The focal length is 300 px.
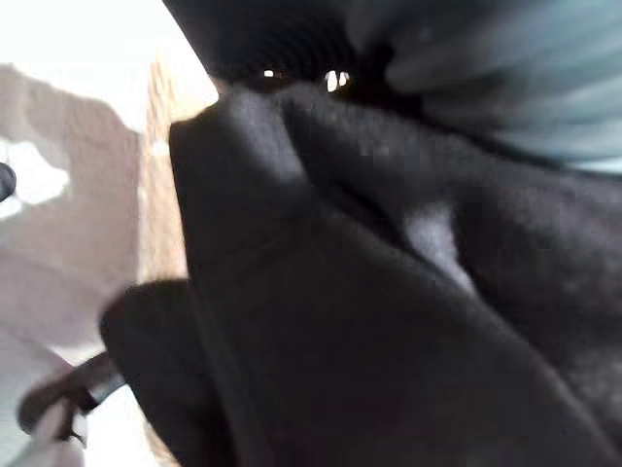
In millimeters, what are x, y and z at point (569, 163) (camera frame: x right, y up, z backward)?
(53, 18, -64)

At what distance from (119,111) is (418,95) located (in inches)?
20.55

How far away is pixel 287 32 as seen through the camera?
0.069 meters

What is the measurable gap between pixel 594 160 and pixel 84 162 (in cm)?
56.0

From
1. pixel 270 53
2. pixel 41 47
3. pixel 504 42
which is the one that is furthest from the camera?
pixel 41 47

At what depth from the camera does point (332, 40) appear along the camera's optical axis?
0.221 feet

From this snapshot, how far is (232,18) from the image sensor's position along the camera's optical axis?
0.221 ft

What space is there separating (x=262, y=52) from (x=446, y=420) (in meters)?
0.092

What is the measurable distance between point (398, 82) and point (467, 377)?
63 millimetres

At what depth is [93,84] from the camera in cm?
43.4

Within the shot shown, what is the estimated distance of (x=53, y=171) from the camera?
1.427 feet

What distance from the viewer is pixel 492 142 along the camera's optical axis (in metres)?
0.067

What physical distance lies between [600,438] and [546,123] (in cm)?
6.0

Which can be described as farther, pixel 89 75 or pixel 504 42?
pixel 89 75

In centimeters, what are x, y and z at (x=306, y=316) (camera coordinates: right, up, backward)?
(-0.3, -1.6, -7.5)

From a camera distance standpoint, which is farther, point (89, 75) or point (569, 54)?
point (89, 75)

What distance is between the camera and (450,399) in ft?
0.205

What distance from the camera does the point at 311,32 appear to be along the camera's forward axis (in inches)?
2.64

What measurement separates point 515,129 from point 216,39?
6.9cm

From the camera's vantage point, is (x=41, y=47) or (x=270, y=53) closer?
(x=270, y=53)

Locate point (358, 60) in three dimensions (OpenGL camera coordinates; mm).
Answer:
(9, 43, -68)

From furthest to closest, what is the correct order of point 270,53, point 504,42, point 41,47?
point 41,47 > point 270,53 > point 504,42

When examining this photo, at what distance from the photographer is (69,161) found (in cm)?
43.8
